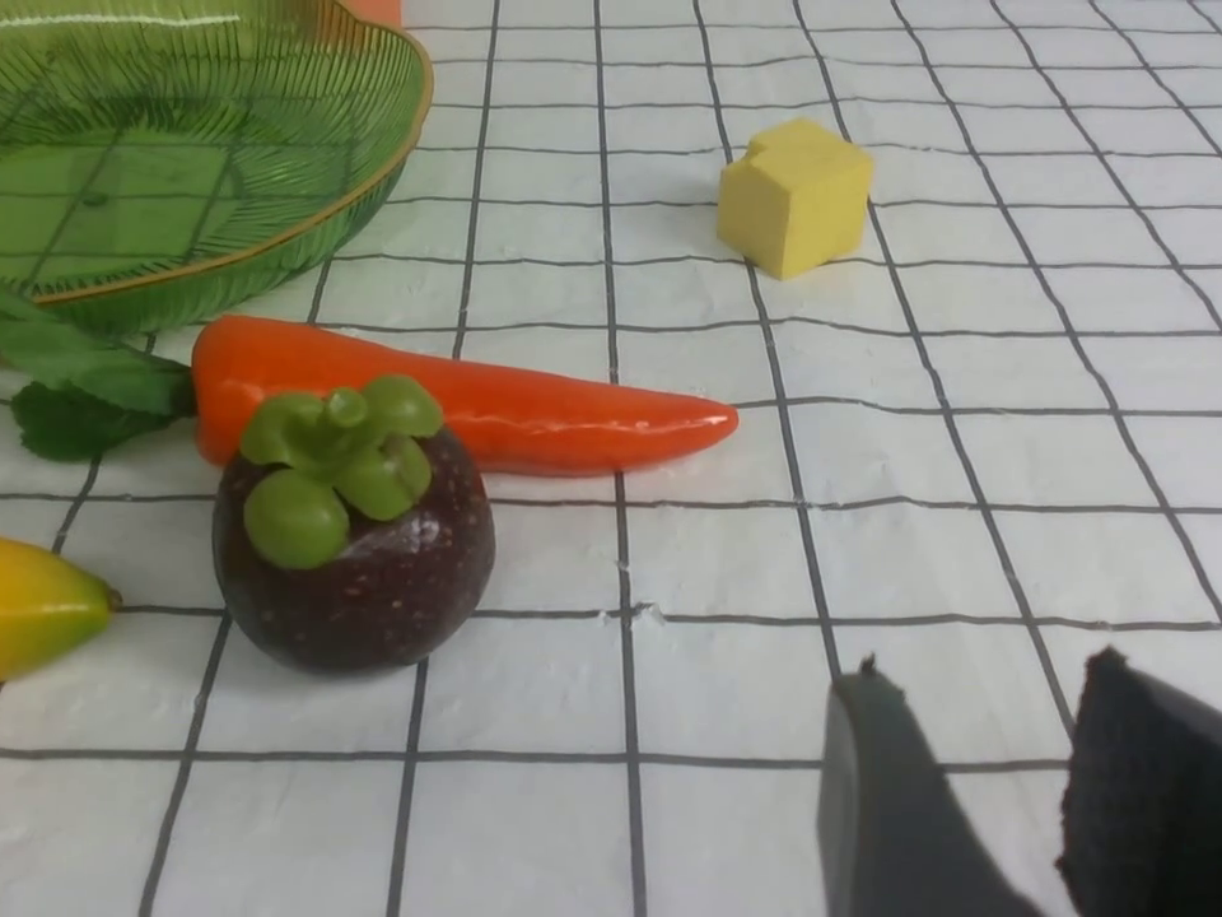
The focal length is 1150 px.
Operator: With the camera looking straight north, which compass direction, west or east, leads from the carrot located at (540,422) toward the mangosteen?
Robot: West
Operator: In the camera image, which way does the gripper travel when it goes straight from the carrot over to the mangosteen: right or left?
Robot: Left
